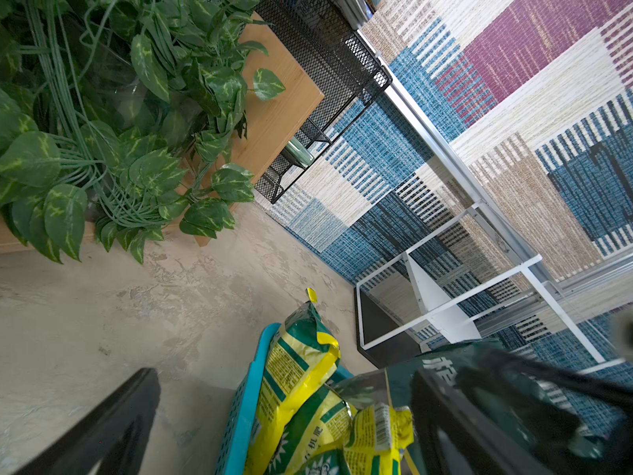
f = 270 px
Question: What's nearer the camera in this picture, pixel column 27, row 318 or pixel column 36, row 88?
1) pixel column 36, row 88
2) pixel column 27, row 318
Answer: 1

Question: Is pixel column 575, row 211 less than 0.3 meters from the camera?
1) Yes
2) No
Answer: 2

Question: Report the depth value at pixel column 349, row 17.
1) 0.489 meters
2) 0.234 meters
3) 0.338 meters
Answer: 3

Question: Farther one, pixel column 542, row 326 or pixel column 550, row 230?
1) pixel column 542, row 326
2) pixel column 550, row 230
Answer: 1

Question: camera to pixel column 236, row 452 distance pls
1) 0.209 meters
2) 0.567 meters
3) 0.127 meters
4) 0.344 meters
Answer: 1

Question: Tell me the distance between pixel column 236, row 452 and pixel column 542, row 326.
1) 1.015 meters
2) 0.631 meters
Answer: 1

